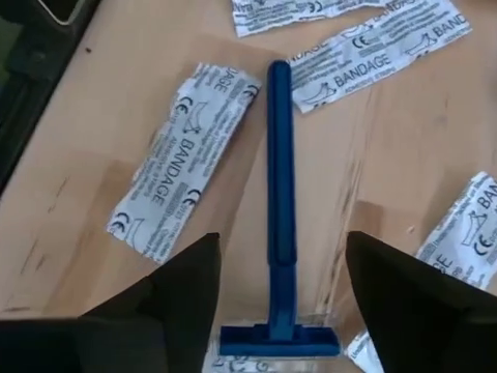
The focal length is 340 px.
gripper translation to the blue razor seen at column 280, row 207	0.3 centimeters left; 0.7 centimeters up; 1.3 centimeters forward
